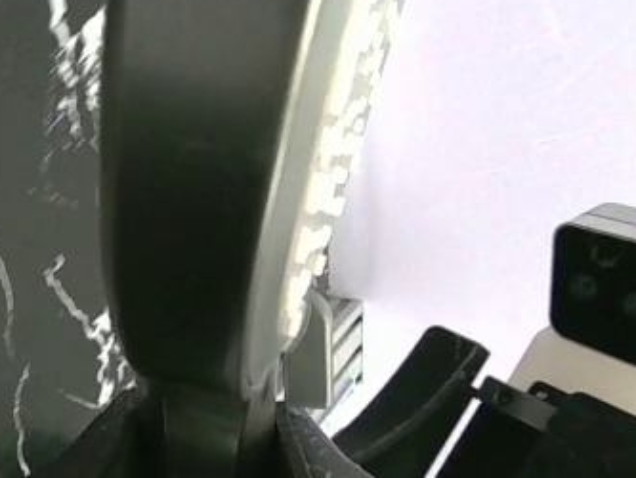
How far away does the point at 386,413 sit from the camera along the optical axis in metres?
0.231

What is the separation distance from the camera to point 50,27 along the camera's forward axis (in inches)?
11.06

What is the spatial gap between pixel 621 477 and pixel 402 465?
5.9 centimetres

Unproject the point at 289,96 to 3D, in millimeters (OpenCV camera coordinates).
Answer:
(-3, -14, 74)

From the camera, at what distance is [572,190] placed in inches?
22.65

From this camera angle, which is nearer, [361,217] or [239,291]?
[239,291]

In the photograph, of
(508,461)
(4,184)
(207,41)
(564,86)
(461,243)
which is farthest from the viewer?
(461,243)

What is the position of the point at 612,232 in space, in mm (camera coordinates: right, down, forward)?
(85, -1, 232)

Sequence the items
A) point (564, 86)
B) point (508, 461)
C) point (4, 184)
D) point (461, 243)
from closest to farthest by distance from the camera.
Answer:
point (508, 461), point (4, 184), point (564, 86), point (461, 243)

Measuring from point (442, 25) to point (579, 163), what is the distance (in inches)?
5.51

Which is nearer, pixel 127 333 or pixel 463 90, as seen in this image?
pixel 127 333

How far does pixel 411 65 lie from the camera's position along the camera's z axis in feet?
1.928

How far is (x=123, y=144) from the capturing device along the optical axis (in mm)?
77

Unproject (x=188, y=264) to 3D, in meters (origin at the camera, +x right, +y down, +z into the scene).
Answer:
(-0.015, 0.003, 0.083)

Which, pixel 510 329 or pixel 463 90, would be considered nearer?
pixel 463 90

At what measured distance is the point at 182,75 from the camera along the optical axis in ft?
0.241

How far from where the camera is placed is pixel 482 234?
60.7 centimetres

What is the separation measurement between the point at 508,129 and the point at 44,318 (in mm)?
397

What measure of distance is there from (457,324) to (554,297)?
0.393 m

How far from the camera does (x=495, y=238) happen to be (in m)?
0.604

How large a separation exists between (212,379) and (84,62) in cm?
24.1

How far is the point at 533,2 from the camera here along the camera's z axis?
1.804 ft
